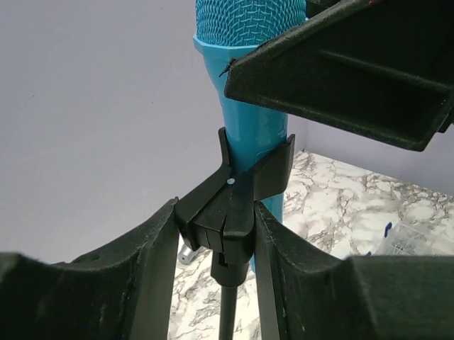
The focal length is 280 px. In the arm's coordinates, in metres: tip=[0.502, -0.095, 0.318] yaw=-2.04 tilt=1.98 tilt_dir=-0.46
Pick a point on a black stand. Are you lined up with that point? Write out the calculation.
Black stand: at (225, 212)
Spot straight below the gripper: (217, 208)
Gap right in the picture ≈ 0.005 m
Gap up in the picture ≈ -0.019 m
Picture right, in the arm's axes = (cos(yaw), sin(yaw)) = (cos(-2.04), sin(-2.04)) = (-0.452, -0.892)
Picture up, in the arm's axes = (-sin(yaw), cos(yaw)) = (0.892, -0.452)
Move = gap right · picture right + gap up · picture up = 0.005 · (-0.452, -0.892) + (-0.019) · (0.892, -0.452) = (-0.019, 0.004) m
Goal = tip + move = (0.502, -0.095) + (-0.019, 0.004) = (0.483, -0.091) m
Length of the move = √((-0.019)² + 0.004²) = 0.019 m
Lined up (within 0.02 m)? 0.019 < 0.02, so yes
